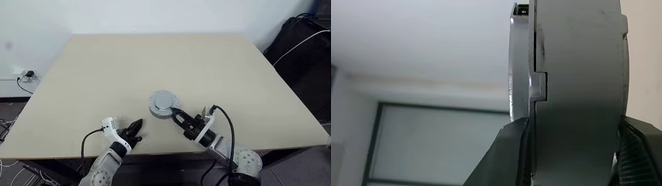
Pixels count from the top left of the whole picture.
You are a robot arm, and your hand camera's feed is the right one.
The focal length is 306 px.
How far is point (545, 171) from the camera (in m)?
0.10
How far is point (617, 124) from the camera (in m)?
0.09
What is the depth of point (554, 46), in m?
0.09
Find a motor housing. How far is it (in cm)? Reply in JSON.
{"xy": [578, 61], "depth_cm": 8.8}
